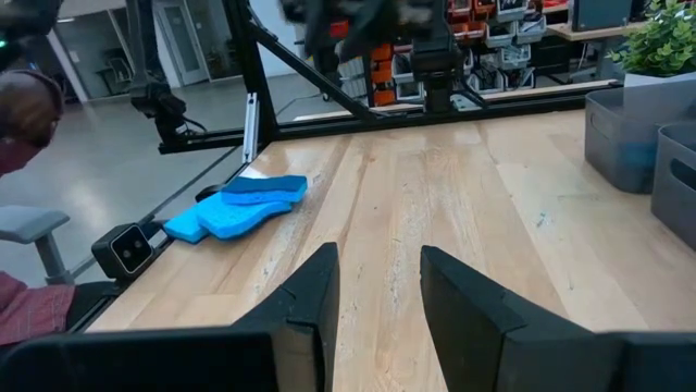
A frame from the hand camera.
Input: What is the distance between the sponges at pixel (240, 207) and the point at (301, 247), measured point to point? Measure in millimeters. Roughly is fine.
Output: 110mm
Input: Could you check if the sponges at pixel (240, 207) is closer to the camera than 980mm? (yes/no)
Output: yes
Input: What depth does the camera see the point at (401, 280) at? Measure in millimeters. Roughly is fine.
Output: 323mm
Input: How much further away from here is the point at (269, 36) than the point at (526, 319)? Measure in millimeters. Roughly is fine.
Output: 602mm
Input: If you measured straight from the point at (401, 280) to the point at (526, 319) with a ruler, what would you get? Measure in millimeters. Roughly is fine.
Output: 268mm
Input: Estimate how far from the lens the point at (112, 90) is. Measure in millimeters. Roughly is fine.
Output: 4943mm
